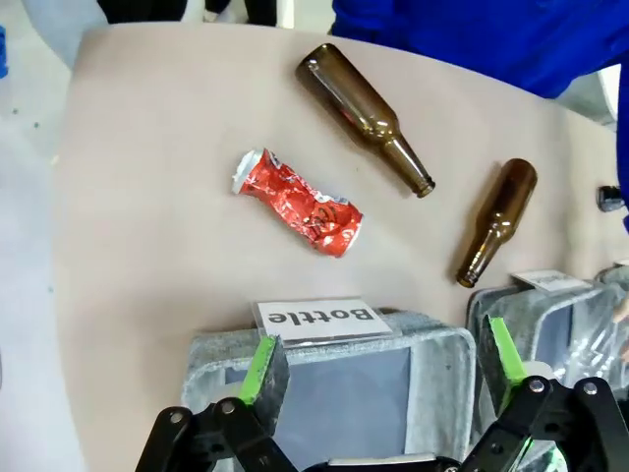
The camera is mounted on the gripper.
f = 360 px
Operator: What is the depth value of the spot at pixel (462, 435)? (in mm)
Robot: 330 mm.
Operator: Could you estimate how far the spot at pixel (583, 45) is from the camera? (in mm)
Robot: 358 mm.
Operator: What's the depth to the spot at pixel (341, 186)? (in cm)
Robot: 37.9 cm.
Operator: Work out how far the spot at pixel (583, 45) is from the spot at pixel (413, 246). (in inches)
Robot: 16.2 in.
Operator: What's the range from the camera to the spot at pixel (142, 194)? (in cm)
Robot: 31.3 cm.
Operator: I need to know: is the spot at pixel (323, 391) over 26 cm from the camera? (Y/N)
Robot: Y.
